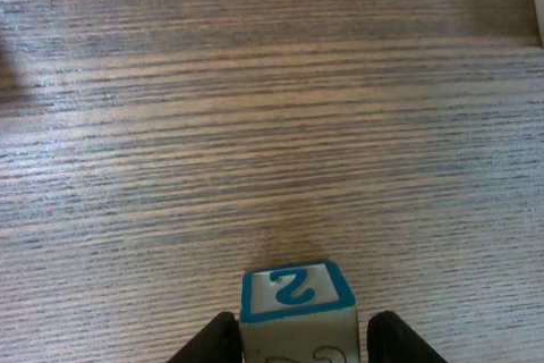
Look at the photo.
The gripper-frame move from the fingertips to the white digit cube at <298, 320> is 0.2 cm left, 0.8 cm up and 0.4 cm back.
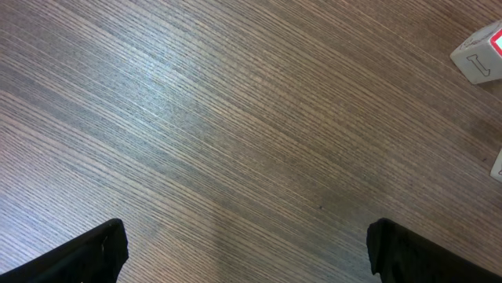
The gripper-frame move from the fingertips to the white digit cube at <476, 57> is 15.8 cm right, 4.8 cm up and 11.4 cm forward.
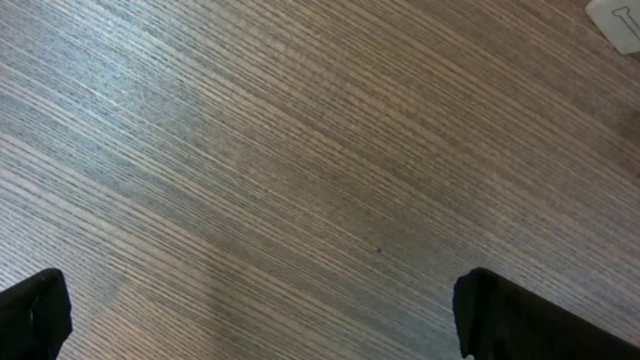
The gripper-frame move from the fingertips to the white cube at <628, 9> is 15.7 cm right, 4.9 cm up and 11.3 cm forward.
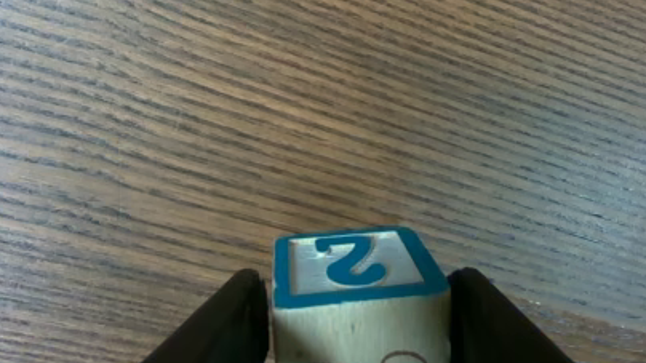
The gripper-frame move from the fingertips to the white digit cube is 0.0 cm right, 1.0 cm up and 0.7 cm back.
